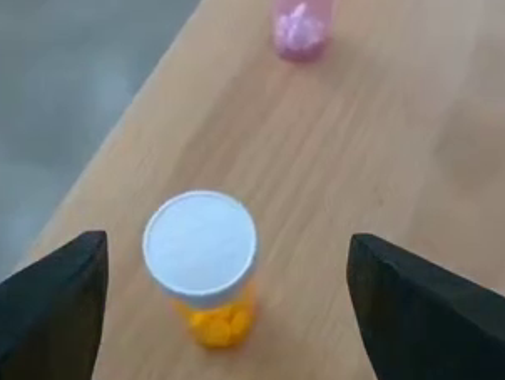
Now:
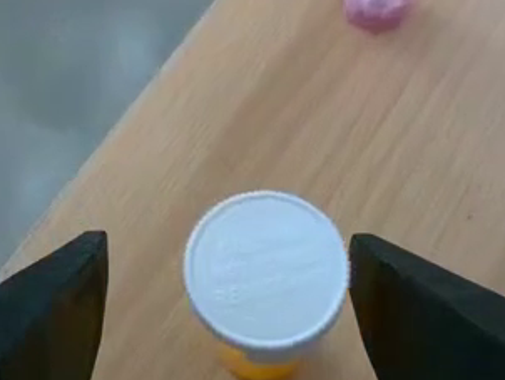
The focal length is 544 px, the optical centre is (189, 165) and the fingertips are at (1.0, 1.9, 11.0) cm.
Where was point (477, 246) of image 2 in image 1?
[387, 227]
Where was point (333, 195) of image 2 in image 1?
[271, 197]
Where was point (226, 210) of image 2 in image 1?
[172, 207]
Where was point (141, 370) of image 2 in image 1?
[128, 346]
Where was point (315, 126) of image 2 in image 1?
[255, 143]
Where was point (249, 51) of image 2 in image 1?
[200, 85]
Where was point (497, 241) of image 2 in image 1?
[402, 221]
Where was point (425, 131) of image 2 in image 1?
[343, 139]
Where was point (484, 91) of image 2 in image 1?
[388, 103]
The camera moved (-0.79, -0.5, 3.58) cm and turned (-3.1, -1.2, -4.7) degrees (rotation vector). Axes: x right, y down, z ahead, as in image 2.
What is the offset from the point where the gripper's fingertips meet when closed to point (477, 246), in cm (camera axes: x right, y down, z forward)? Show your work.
In image 1: (387, 227)
Lens distortion: small
Without the rotation = (387, 227) rotated by (3.1, 1.2, 4.7) degrees = (394, 214)
Shift in x = 394 - 477 = -83 px
Pixels from centre = 394 - 189 = 205 px
Depth = (focal length · move right - pixels from centre · move ahead) / shift = (544 · (-0.79) - 205 · 3.58) / (-83) = (-429.76 - 733.9) / (-83) = -1163.66 / (-83) = 14.0 cm
Right of the camera = (x - centre x) · depth / focal length = (477 - 189) · 14.0 / 544 = 7.4 cm
Down from the camera = (y - centre y) · depth / focal length = (246 - 165) · 14.0 / 544 = 2.1 cm
From the fingertips = (right, down, depth) - fingertips = (7.4, 2.1, 14.0) - (1.0, 1.9, 11.0) = (6.4, 0.2, 3.0) cm
Would closing now pinch that exact spot? no
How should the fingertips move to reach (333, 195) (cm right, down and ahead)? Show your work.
In image 1: (271, 197)
Lens distortion: small
Without the rotation = (271, 197) rotated by (3.1, 1.2, 4.7) degrees = (281, 175)
Shift in x = 281 - 333 = -52 px
Pixels from centre = 281 - 189 = 92 px
Depth = (focal length · move right - pixels from centre · move ahead) / shift = (544 · (-0.79) - 92 · 3.58) / (-52) = (-429.76 - 329.36) / (-52) = -759.12 / (-52) = 14.6 cm
Right of the camera = (x - centre x) · depth / focal length = (333 - 189) · 14.6 / 544 = 3.9 cm
Down from the camera = (y - centre y) · depth / focal length = (195 - 165) · 14.6 / 544 = 0.8 cm
From the fingertips = (right, down, depth) - fingertips = (3.9, 0.8, 14.6) - (1.0, 1.9, 11.0) = (2.9, -1.1, 3.6) cm
Would closing now pinch that exact spot? no
